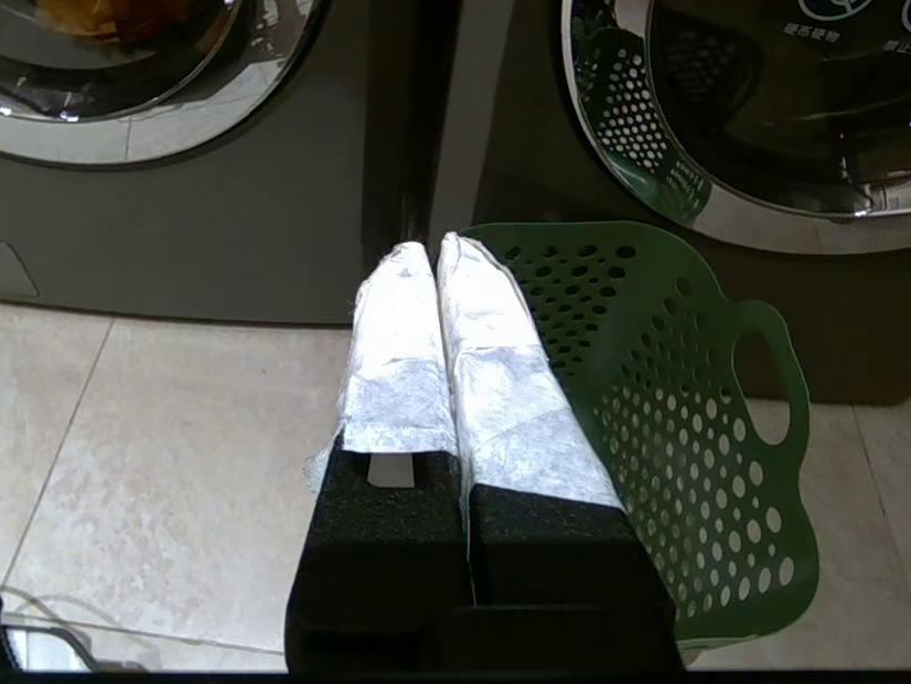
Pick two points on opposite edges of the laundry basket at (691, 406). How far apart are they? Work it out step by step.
Physical span ≈ 38.2 cm
Edges: (595, 223), (800, 614)
Span in the image = √((800 − 595)² + (614 − 223)²) = 441 px
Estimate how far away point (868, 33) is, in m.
0.539
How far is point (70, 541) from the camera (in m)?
0.838
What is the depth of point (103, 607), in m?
0.796
